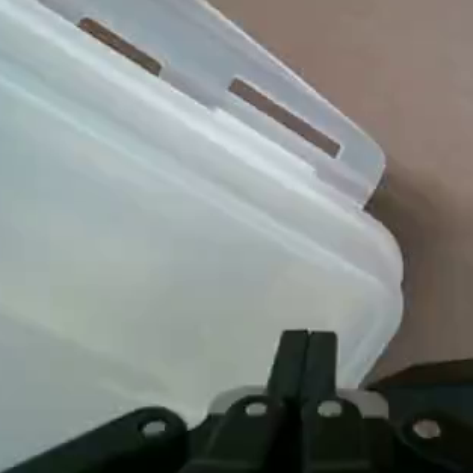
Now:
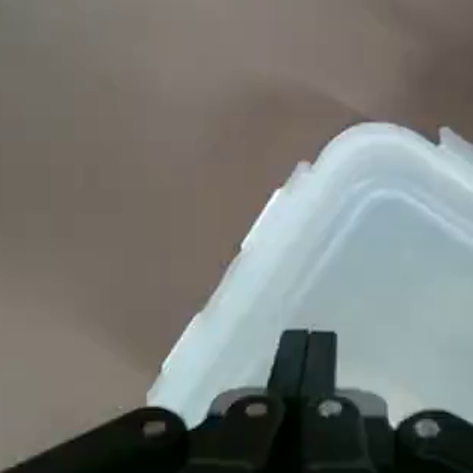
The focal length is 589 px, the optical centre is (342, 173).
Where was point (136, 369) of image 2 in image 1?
out of view
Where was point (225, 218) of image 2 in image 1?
out of view
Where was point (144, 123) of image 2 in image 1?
out of view
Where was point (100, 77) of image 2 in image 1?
out of view
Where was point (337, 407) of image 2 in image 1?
on the gripper
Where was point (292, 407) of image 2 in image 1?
on the gripper
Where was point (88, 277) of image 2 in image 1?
out of view
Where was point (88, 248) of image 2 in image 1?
out of view
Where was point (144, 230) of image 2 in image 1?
out of view
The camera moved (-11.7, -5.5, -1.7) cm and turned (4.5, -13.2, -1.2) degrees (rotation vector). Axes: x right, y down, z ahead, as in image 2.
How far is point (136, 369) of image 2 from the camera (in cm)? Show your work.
In image 1: out of view, so can't triangulate
Depth by eye ≈ 30.8 cm
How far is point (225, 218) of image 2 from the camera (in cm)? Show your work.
In image 1: out of view, so can't triangulate
Depth by eye ≈ 29.3 cm
